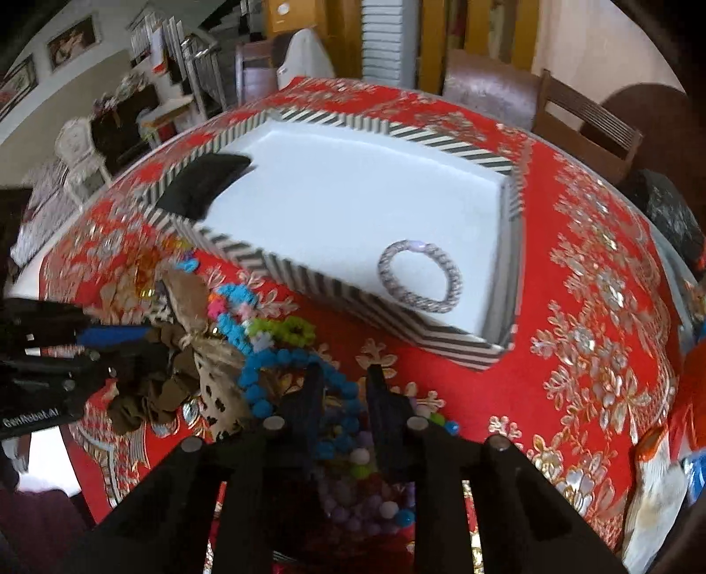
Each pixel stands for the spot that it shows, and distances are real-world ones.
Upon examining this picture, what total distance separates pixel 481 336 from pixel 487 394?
0.037m

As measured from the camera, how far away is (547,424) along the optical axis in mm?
121

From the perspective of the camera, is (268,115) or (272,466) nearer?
(272,466)

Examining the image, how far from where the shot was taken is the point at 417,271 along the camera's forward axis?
7.16 inches

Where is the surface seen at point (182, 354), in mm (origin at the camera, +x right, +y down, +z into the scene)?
(-93, 31, 137)

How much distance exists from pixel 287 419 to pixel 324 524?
7.6 centimetres

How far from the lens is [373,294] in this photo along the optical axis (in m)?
0.130

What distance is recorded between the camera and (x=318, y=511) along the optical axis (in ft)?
0.345

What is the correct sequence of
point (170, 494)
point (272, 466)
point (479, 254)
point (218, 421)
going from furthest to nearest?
1. point (479, 254)
2. point (218, 421)
3. point (272, 466)
4. point (170, 494)

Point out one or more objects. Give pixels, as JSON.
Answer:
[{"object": "blue bead bracelet", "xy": [260, 400]}]

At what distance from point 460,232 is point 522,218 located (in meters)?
0.056

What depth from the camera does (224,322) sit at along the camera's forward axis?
0.152 metres

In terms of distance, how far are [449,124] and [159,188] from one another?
0.428 metres

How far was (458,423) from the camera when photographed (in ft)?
0.427

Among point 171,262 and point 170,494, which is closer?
point 170,494

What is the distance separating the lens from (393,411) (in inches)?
3.52

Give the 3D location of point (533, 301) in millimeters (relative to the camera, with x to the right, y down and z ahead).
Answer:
(148, 0, 169)

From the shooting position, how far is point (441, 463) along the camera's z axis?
0.197ft
